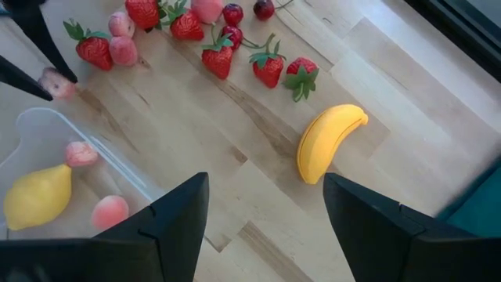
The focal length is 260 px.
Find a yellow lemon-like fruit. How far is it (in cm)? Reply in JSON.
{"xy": [35, 197], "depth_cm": 21.1}
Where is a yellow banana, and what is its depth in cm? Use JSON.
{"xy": [325, 141], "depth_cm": 24.3}
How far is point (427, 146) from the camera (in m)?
0.281
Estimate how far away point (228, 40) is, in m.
0.252
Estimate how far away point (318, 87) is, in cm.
28.3
